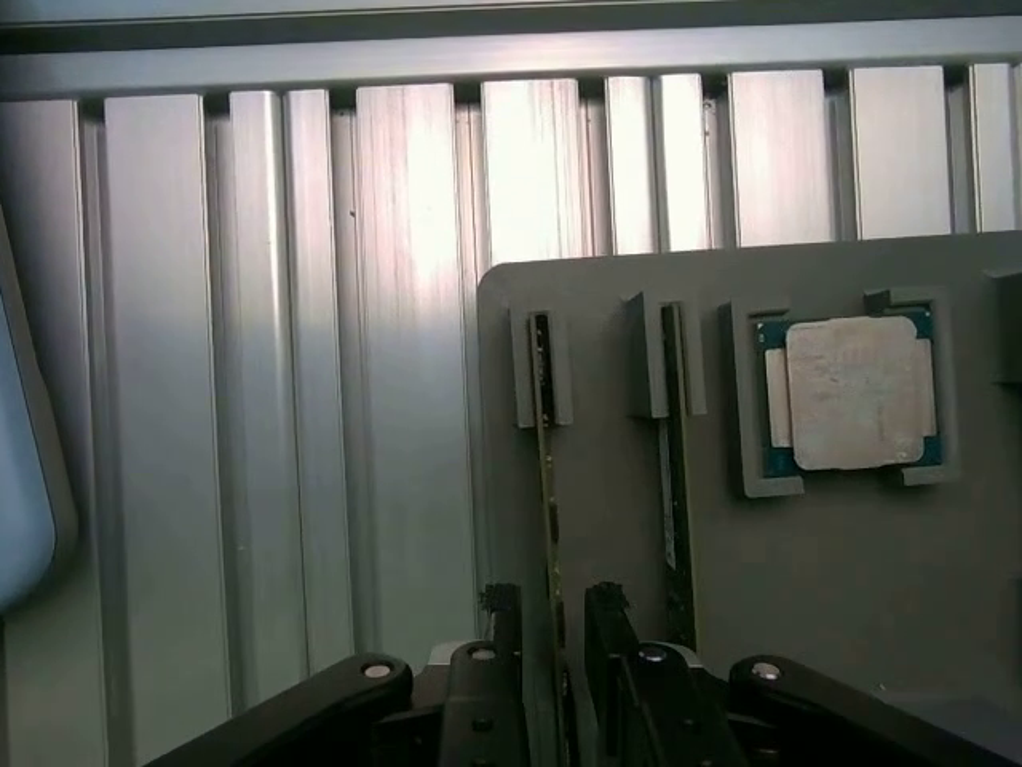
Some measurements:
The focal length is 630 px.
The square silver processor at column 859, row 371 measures 47mm across.
